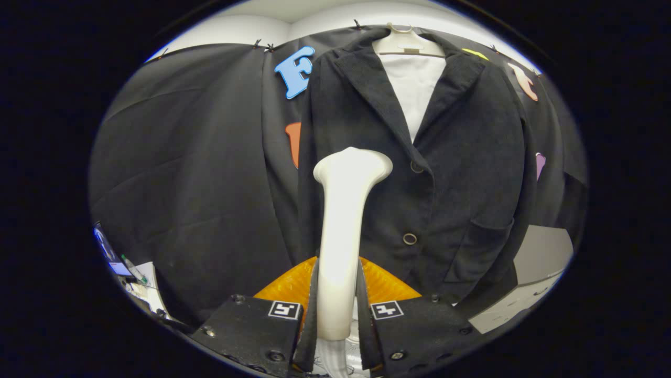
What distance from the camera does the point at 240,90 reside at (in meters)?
0.596

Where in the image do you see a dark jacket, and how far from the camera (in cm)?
(462, 158), 18.3 cm

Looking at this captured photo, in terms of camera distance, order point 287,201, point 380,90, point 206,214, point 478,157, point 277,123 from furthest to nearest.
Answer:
point 287,201, point 277,123, point 206,214, point 380,90, point 478,157

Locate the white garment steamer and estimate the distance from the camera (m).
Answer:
(343, 230), 0.131 m

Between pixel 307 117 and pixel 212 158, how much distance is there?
0.593m

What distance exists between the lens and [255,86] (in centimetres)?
66.2

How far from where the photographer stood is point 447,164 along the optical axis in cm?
19.5

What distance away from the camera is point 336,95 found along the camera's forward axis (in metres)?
0.238

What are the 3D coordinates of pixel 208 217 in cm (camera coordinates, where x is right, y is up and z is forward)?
(-63.1, -14.2, 61.6)

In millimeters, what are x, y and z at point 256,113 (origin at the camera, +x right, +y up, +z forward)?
(-447, 474, 722)

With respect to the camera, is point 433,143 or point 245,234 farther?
point 245,234

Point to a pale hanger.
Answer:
(409, 44)

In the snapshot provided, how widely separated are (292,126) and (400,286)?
834 millimetres

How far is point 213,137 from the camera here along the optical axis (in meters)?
0.569

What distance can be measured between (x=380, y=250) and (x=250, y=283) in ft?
3.354

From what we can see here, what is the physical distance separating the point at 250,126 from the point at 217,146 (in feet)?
0.705

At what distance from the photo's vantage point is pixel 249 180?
2.542 feet

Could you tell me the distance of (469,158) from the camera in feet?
0.583

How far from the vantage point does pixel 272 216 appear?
916 mm

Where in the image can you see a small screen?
(112, 258)

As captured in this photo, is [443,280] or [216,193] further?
[216,193]
